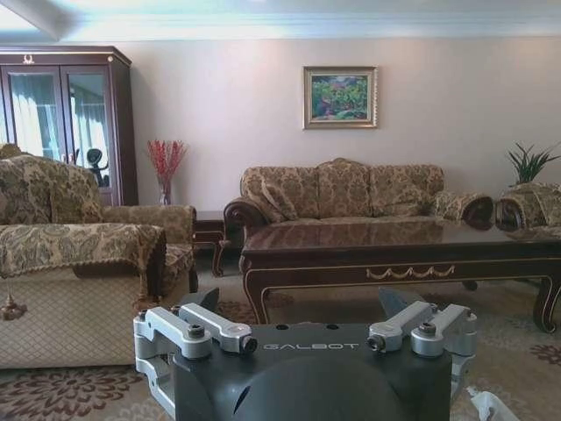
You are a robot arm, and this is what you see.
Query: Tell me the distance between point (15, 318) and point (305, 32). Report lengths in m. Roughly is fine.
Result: 3.43 metres.
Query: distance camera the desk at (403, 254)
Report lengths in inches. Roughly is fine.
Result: 67 inches.
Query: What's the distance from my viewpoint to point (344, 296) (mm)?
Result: 2442 millimetres.
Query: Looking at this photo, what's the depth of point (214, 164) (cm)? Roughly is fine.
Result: 365 centimetres.
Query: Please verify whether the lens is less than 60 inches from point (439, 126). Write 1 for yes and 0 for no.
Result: 0
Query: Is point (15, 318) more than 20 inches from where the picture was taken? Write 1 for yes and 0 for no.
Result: 1
